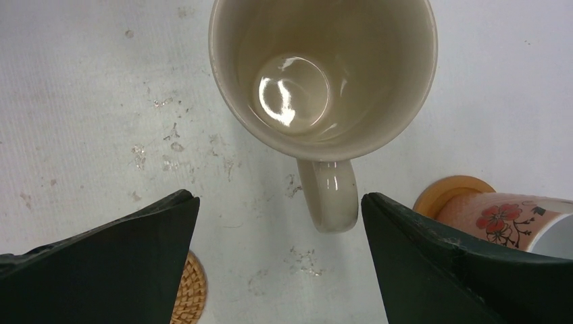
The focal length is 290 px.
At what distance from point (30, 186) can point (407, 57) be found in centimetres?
29.7

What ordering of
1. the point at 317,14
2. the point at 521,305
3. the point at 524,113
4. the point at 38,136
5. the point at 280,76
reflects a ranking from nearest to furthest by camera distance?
1. the point at 521,305
2. the point at 317,14
3. the point at 280,76
4. the point at 38,136
5. the point at 524,113

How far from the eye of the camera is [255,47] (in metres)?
0.170

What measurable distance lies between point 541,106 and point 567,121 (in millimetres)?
30

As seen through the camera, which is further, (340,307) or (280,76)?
(340,307)

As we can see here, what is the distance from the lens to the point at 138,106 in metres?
0.243

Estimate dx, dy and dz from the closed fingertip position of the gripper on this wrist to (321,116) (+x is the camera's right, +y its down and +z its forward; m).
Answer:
(0.029, -0.050, 0.055)

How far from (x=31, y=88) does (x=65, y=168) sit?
0.070m

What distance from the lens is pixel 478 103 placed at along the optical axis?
0.264 m

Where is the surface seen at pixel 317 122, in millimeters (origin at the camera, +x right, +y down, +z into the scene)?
(23, -27, 205)

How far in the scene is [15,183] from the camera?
240mm

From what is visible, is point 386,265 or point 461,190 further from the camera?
point 461,190

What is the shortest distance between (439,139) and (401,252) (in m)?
0.197

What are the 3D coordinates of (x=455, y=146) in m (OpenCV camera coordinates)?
(0.156, -0.014, 0.266)

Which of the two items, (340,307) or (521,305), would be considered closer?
(521,305)

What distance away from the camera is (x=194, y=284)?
25.4 centimetres

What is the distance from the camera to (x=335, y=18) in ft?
0.501

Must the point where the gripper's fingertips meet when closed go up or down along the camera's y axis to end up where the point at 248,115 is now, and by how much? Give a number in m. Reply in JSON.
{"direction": "up", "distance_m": 0.036}

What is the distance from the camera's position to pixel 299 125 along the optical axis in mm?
208

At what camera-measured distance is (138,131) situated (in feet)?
0.802

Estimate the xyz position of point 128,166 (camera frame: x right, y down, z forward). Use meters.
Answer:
(-0.131, 0.004, 0.246)

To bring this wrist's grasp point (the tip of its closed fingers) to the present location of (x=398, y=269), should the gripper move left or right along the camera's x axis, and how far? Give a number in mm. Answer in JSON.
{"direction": "right", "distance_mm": 44}

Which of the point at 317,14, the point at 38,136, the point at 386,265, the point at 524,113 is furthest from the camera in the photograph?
the point at 524,113

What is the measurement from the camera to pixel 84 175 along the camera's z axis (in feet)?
0.801

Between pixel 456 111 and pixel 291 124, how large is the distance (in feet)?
0.529

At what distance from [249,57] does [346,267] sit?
0.201m

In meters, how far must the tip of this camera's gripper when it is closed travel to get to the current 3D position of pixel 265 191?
0.108
